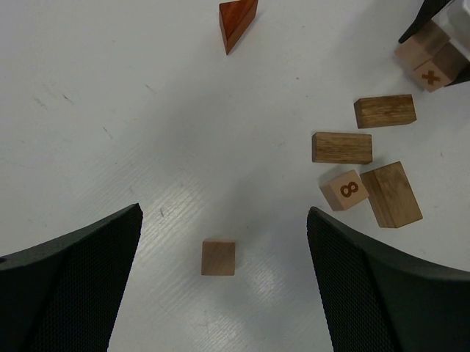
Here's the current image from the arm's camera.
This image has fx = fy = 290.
Looking at the gripper, is the tan cube near <345, 191> off to its left or its right? Reply in plain English.

With respect to the fingers, the tan cube near <345, 191> is located on the right.

After going 5 centimeters forward, am I still short of the tan cube near <345, 191>? Reply YES or NO.

YES

How far is the reddish-brown wedge beyond where the jaws currently end, along the gripper axis? Round it. Reply in plain English.

The axial distance from the jaws to the reddish-brown wedge is 23 centimeters.

